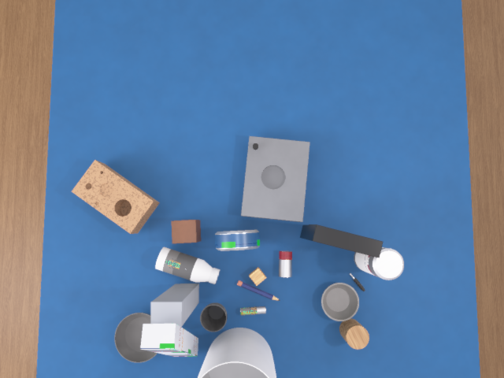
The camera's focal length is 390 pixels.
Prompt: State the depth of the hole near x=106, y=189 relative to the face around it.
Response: 3 mm.

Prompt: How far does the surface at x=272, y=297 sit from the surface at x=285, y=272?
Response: 58 mm.

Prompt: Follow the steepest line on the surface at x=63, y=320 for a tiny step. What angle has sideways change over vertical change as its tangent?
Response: 90 deg.

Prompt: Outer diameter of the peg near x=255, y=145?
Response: 11 mm.

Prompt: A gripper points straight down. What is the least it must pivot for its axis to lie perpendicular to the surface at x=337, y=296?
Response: 0 deg.

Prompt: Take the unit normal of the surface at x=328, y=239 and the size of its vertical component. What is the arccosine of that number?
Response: 0 deg.

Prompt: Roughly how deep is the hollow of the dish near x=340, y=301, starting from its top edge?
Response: 22 mm.

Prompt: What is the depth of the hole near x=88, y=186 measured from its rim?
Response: 7 mm.

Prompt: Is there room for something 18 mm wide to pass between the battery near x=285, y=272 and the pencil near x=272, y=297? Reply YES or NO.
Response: YES.

